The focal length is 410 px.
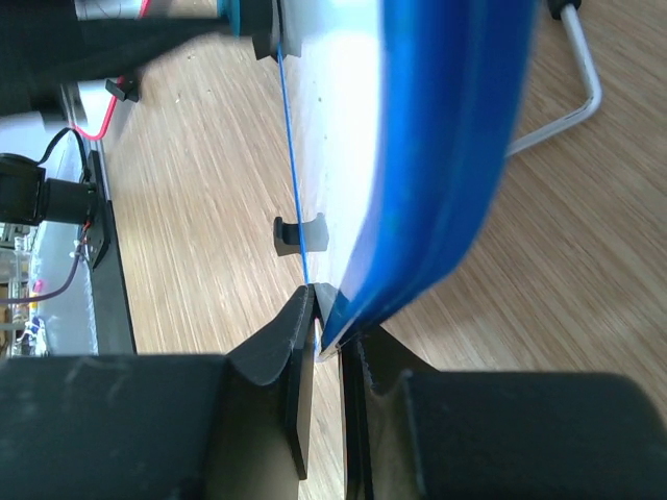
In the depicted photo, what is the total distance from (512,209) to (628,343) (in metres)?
0.063

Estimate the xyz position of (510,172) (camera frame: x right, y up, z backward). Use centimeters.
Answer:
(7.3, 3.2, -16.8)

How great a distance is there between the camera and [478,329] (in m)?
0.172

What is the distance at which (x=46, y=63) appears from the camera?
0.130 m

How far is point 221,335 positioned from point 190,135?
205 millimetres

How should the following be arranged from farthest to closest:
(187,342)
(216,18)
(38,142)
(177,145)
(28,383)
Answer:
(38,142), (177,145), (187,342), (216,18), (28,383)

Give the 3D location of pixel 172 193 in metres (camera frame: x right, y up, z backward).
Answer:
(-0.169, 0.059, -0.423)

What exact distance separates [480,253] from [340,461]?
0.137 metres

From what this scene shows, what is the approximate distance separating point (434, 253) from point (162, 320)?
40.6 cm

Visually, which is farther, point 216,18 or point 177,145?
point 177,145

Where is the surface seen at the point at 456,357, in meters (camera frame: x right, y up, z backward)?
(0.053, -0.047, -0.178)

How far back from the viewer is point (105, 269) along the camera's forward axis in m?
0.560

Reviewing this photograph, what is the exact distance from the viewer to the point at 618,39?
0.144m

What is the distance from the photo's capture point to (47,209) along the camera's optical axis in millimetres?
567

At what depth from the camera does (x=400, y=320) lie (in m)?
0.201

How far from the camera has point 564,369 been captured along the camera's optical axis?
0.482 ft

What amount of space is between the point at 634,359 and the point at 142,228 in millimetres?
480

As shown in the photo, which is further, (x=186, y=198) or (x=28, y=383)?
(x=186, y=198)

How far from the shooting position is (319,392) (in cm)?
23.8

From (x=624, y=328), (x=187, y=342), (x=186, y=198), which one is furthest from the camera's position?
(x=186, y=198)

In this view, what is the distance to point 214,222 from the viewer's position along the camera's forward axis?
13.80 inches

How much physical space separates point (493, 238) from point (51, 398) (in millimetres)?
165
